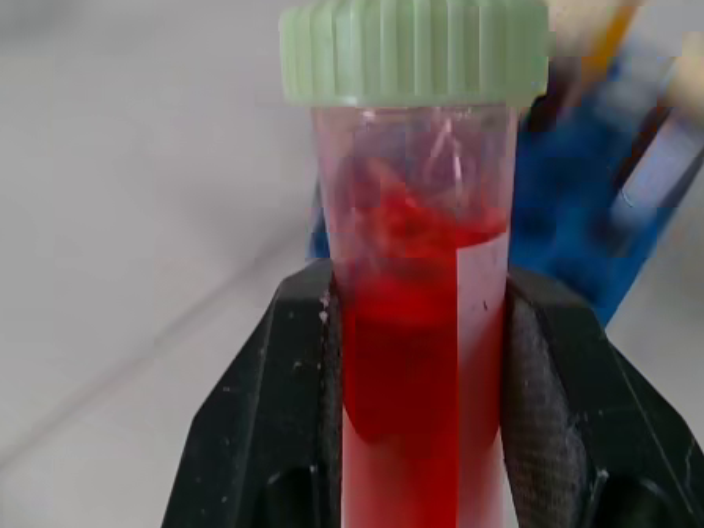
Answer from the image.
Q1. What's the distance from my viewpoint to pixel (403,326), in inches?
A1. 3

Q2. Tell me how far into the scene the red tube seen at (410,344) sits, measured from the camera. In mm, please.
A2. 83

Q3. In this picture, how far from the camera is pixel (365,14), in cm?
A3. 7

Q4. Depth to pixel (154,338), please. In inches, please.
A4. 11

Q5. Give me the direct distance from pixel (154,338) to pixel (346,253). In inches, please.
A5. 9

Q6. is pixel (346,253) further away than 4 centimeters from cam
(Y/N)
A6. Y

